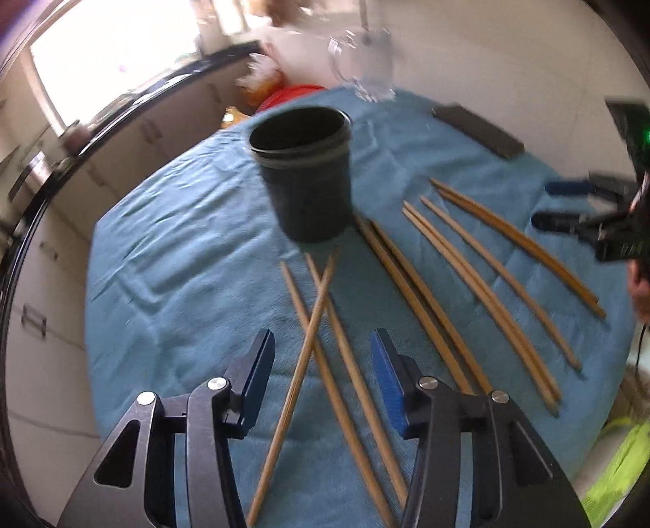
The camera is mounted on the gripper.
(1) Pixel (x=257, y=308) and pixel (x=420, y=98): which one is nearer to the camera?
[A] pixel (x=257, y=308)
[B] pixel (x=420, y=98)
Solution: [A]
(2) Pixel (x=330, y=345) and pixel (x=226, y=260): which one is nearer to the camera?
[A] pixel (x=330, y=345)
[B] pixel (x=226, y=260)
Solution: [A]
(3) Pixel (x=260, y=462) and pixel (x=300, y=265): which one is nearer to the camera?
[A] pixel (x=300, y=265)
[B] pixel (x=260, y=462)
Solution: [B]
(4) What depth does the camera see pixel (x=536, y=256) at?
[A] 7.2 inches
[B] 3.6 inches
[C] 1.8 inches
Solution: [A]
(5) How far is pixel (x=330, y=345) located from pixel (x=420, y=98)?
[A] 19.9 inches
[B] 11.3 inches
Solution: [A]
